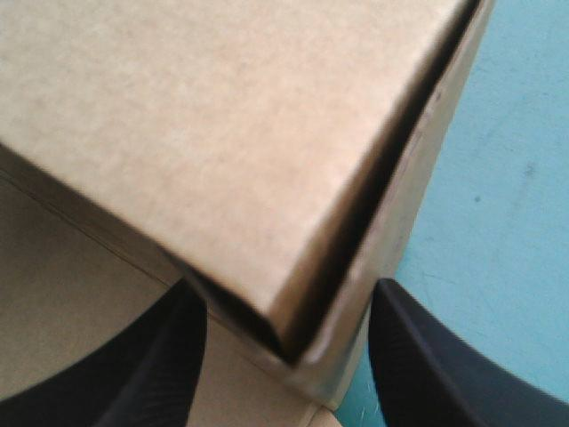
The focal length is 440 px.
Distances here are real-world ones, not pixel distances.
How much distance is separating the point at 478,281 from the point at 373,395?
0.08 m

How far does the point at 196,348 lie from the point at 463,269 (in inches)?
7.06

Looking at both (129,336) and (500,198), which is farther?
(500,198)

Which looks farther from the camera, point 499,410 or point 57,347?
point 57,347

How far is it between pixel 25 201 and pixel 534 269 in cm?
30.8

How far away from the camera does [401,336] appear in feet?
0.31

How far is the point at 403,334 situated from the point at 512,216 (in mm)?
190

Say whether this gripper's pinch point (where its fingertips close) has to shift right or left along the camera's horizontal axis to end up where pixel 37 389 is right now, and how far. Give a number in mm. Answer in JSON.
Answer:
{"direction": "left", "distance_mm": 39}

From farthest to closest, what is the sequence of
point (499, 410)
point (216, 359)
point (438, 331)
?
point (216, 359)
point (438, 331)
point (499, 410)

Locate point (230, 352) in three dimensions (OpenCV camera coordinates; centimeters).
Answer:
(-2.8, 8.5, 23.5)

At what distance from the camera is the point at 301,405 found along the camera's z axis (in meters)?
0.22

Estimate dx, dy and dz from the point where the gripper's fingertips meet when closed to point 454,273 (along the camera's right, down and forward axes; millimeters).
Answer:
(92, 12, 119)

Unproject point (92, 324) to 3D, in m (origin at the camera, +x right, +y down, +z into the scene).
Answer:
(-0.107, 0.074, 0.249)

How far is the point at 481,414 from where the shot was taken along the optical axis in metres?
0.06

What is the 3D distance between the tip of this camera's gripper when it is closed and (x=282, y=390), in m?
0.12

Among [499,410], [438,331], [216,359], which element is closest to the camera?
[499,410]

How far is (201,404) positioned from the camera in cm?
22.6

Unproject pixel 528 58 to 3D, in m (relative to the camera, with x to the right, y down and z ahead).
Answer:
(0.162, -0.089, 0.294)

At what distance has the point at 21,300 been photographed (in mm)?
259

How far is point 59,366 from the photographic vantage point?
0.790 ft

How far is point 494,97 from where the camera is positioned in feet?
0.93

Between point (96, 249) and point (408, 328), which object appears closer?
point (408, 328)

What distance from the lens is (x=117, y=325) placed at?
9.74 inches

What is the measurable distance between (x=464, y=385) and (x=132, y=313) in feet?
0.70

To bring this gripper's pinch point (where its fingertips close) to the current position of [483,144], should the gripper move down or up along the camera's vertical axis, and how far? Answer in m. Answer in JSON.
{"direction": "up", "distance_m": 0.062}

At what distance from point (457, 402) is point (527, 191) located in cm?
22.4

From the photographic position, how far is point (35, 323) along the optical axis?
25.3cm
